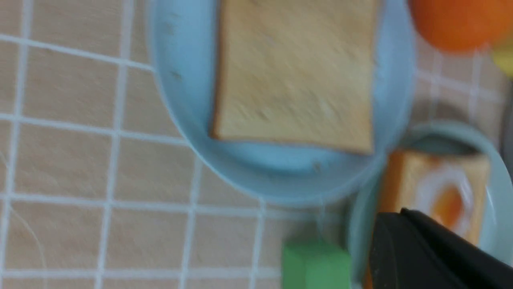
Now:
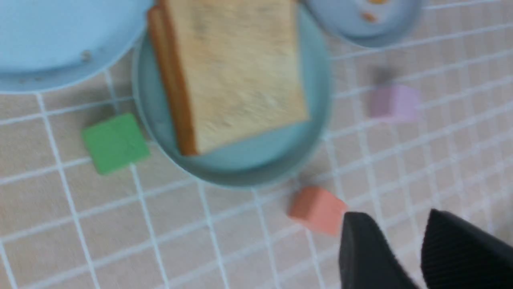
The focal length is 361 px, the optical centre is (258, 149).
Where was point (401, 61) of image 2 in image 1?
out of view
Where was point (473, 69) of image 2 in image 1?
out of view
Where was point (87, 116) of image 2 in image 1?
[289, 224]
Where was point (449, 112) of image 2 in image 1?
out of view
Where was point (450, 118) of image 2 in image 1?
out of view
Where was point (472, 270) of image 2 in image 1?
on the gripper
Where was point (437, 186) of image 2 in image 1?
out of view
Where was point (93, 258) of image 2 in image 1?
out of view
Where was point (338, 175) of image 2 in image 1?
out of view
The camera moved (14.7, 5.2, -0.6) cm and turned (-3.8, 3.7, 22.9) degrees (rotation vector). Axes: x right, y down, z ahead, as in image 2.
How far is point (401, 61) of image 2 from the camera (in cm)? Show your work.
In image 1: out of view, so can't triangulate
Depth by eye: about 42.6 cm
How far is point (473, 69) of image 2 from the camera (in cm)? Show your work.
In image 1: out of view, so can't triangulate
Depth by eye: about 49.3 cm
